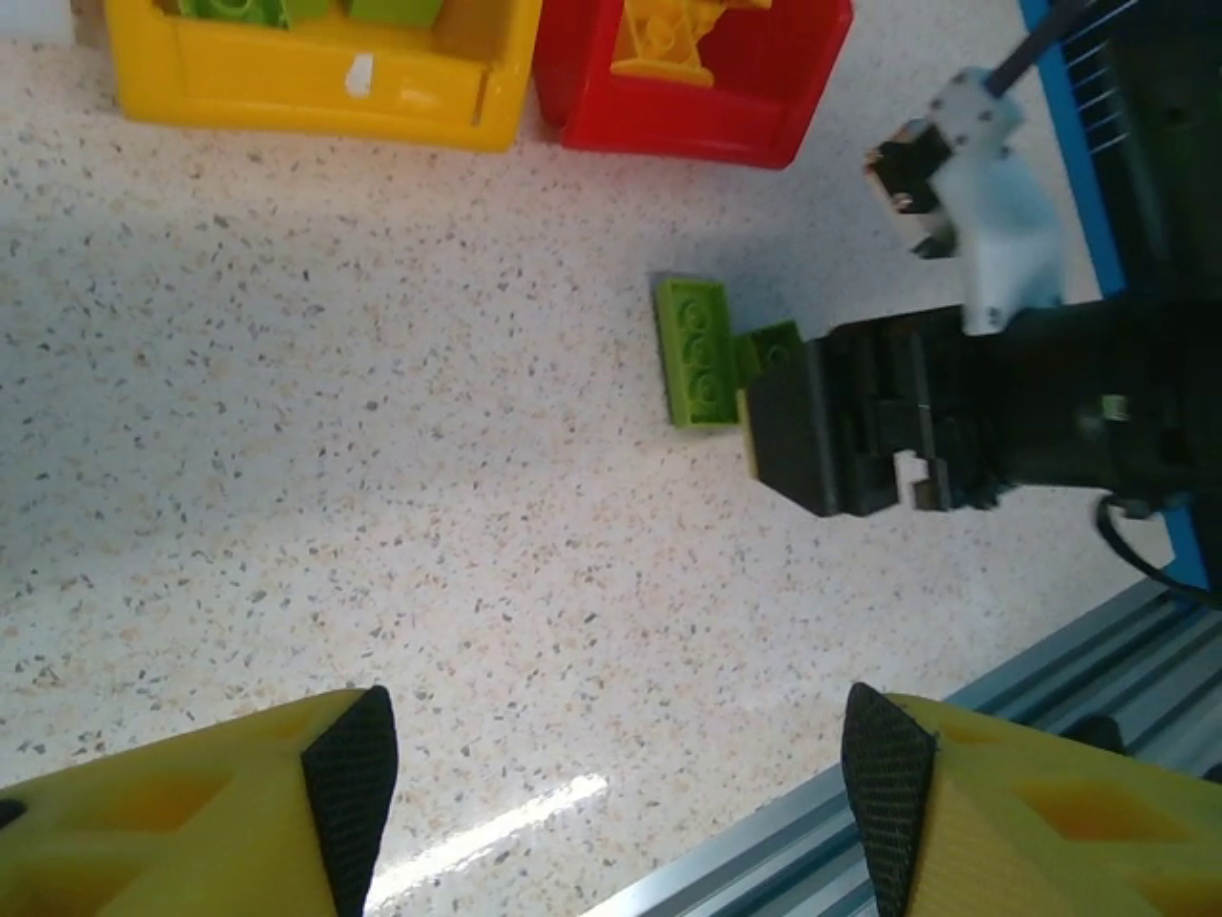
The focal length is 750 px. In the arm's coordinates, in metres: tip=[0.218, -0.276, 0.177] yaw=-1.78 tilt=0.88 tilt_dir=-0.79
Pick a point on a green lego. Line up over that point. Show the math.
Green lego: at (694, 314)
Spot straight below the gripper: (328, 667)
Gap right in the image: about 0.136 m
Gap up in the image: about 0.145 m
Image right, in the arm's axes = (cos(yaw), sin(yaw)) = (cos(-1.78), sin(-1.78)) = (-0.208, -0.978)
Image up, in the arm's axes = (-sin(yaw), cos(yaw)) = (0.978, -0.208)
Move = gap right * image right + gap up * image up = 0.136 * (-0.208, -0.978) + 0.145 * (0.978, -0.208) = (0.114, -0.163) m
Target = tip + move = (0.218, -0.276) + (0.114, -0.163) = (0.332, -0.439) m
Length of the move = sqrt(0.114^2 + (-0.163)^2) = 0.199 m
Already lined up (within 0.02 m)? 0.199 >= 0.02, so no
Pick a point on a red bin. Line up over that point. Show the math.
Red bin: at (770, 58)
Spot straight below the gripper: (328, 667)
Gap right in the image: about 0.154 m
Gap up in the image: about 0.260 m
Image right, in the arm's axes = (cos(yaw), sin(yaw)) = (cos(-1.78), sin(-1.78)) = (-0.208, -0.978)
Image up, in the arm's axes = (-sin(yaw), cos(yaw)) = (0.978, -0.208)
Move = gap right * image right + gap up * image up = 0.154 * (-0.208, -0.978) + 0.260 * (0.978, -0.208) = (0.222, -0.205) m
Target = tip + move = (0.218, -0.276) + (0.222, -0.205) = (0.440, -0.481) m
Length of the move = sqrt(0.222^2 + (-0.205)^2) = 0.302 m
Already lined up (within 0.02 m)? 0.302 >= 0.02, so no
